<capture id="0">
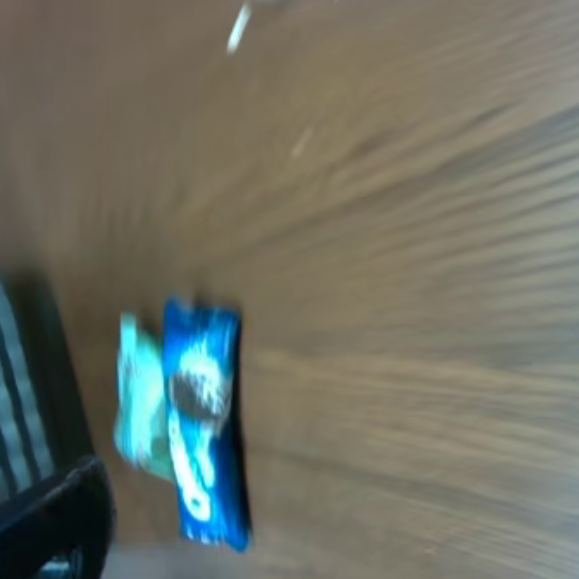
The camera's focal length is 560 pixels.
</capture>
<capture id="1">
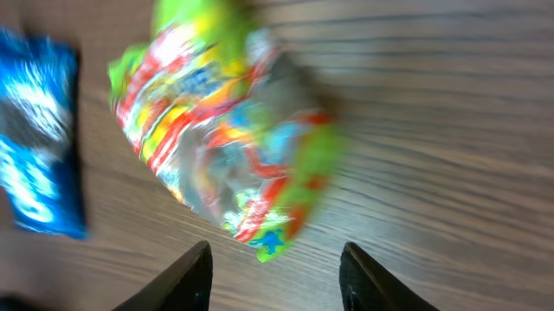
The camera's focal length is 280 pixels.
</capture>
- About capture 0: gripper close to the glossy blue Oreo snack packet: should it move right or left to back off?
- Right.
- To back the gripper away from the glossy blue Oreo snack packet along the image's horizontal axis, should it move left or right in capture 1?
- Right.
